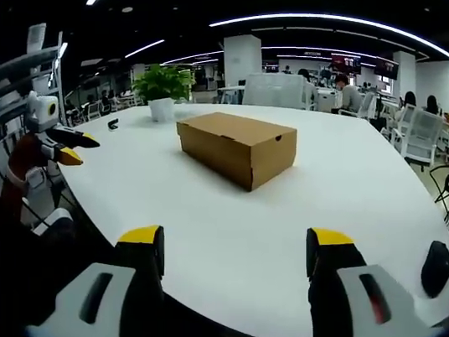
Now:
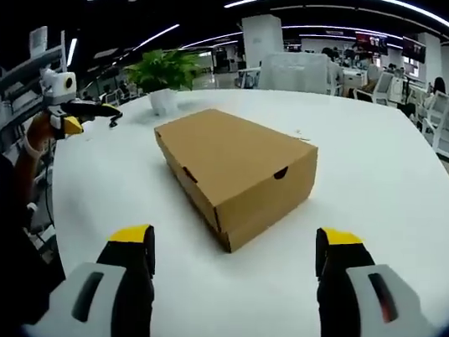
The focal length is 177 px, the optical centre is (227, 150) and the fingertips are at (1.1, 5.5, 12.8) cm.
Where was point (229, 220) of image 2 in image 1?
[255, 159]
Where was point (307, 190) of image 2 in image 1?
[292, 158]
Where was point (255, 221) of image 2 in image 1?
[266, 169]
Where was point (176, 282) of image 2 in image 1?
[206, 212]
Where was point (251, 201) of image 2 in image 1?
[265, 150]
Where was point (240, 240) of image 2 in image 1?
[257, 181]
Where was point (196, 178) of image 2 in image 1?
[231, 138]
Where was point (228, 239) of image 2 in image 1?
[252, 175]
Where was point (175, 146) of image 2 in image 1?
[205, 128]
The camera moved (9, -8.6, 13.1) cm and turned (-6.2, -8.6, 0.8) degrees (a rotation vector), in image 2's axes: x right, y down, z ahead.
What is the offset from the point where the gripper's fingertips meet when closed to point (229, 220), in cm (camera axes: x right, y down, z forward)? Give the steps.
Match in image 1: (255, 159)
Lens distortion: small
With the camera's turn undone = (255, 159) rotated by (6.2, 8.6, -0.8) degrees = (283, 139)
Disparity in y = 139 - 220 = -81 px
Pixels from centre = 139 - 150 = -11 px
Depth = (focal length × move down - pixels from centre × move ahead) / disparity = (177 × (-8.6) - (-11) × 13.1) / (-81) = (-1522.2 - (-144.1)) / (-81) = -1378.1 / (-81) = 17.0 cm
Right of the camera ≈ 0.1 cm
Down from the camera ≈ 7.2 cm
From the fingertips = (right, down, depth) - fingertips = (0.1, 7.2, 17.0) - (1.1, 5.5, 12.8) = (-1.0, 1.7, 4.2) cm
Between the fingers? no
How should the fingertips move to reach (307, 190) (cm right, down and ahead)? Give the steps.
Match in image 1: (292, 158)
Lens distortion: too large to triangulate
Estimated depth ≈ 24.2 cm
Right of the camera ≈ 12.1 cm
Down from the camera ≈ 6.1 cm
From the fingertips = (right, down, depth) - fingertips = (12.1, 6.1, 24.2) - (1.1, 5.5, 12.8) = (11.0, 0.6, 11.4) cm
Between the fingers? no
